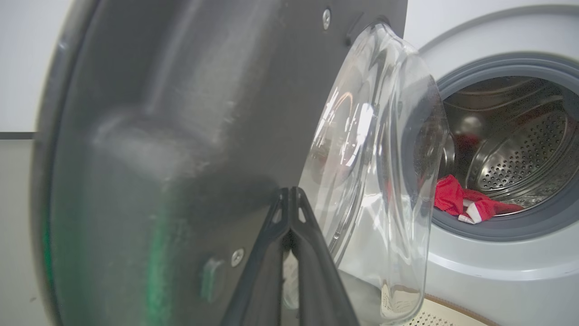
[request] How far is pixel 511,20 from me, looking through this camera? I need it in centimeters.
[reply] 29.8 cm
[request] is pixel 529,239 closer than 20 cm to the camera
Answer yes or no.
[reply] no
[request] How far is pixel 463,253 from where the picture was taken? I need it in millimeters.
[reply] 434 mm
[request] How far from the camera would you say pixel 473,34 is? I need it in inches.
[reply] 12.8 in
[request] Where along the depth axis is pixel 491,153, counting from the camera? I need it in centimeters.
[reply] 59.5 cm
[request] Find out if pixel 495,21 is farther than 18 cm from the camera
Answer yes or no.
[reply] yes
